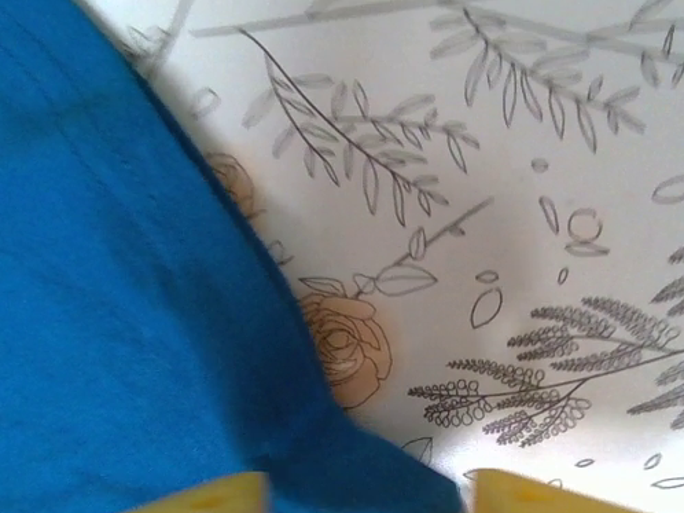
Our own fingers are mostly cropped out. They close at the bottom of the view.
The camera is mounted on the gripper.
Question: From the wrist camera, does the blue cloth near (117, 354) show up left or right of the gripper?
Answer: left

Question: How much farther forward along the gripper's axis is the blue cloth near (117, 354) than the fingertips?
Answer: 1.2in

